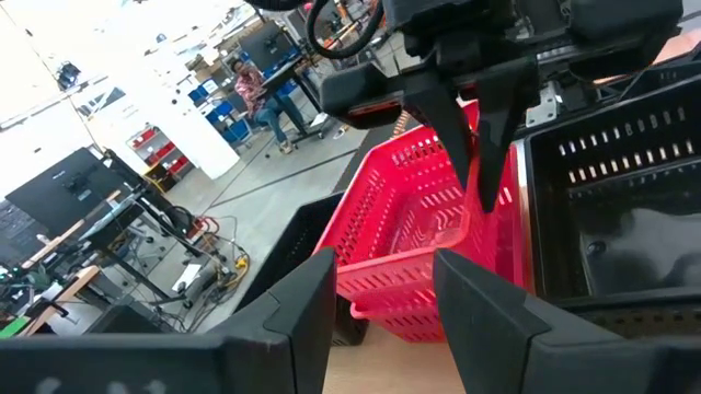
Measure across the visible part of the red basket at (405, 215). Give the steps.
True size ≈ 16.8 cm
Opposite edges: (411, 132), (425, 340)
Size in the image = √((425 - 411)² + (340 - 132)²) = 208 px
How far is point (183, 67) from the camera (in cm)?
460.1
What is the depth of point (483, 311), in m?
0.07
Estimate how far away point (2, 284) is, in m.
2.34
